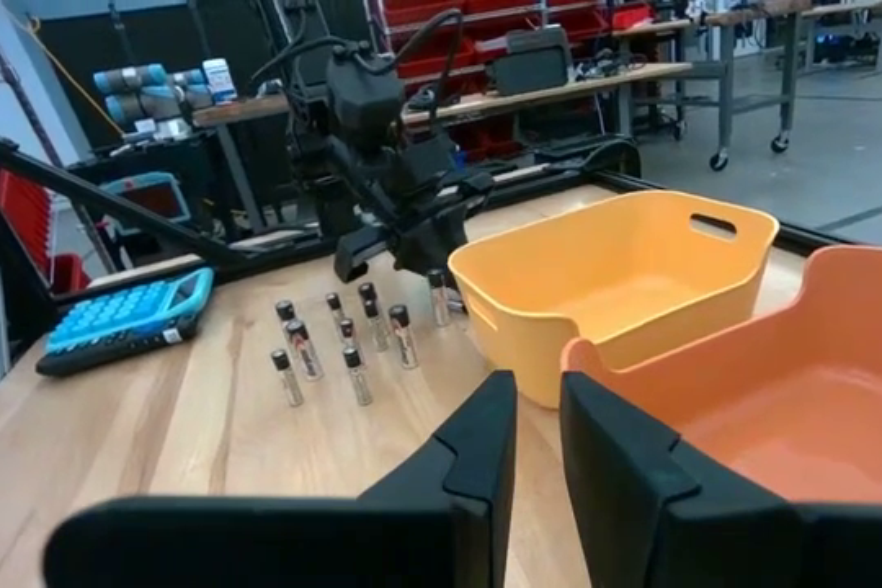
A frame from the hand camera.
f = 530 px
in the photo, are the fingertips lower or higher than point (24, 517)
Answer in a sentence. In the photo, the fingertips appear higher than point (24, 517).
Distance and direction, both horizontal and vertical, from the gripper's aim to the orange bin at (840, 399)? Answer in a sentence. The gripper is lined up with the orange bin at (840, 399) once it moves 186 millimetres to the right and 102 millimetres down.
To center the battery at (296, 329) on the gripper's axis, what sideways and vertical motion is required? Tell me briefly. You'd move 155 millimetres to the left and 105 millimetres down.
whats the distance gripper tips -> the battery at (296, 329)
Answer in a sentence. The separation between the fingertips and the battery at (296, 329) measures 323 millimetres.
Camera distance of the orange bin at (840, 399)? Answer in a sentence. The orange bin at (840, 399) is at a depth of 294 millimetres.
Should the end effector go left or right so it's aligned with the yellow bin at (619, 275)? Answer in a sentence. The lateral correction needed for the yellow bin at (619, 275) is to the right.
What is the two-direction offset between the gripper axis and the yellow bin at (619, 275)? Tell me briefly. Go 101 millimetres to the right and 87 millimetres down.
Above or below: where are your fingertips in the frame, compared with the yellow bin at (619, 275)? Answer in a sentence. In the frame, the fingertips are below the yellow bin at (619, 275).
